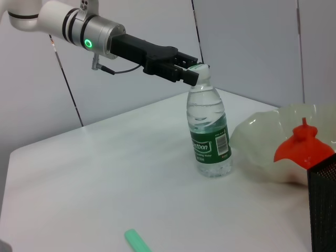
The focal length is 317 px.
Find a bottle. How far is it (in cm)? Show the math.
Position in the image: (209, 131)
Edges: (196, 65), (218, 176)
Span in the image = sqrt((218 - 196)^2 + (176 - 65)^2) = 113 px
Actual span ≈ 17.8 cm
Depth = focal length * actual span / span in the image = 317 * 17.8 / 113 = 49.9 cm
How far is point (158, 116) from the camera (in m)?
0.842
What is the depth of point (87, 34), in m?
0.485
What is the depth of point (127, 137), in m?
0.748
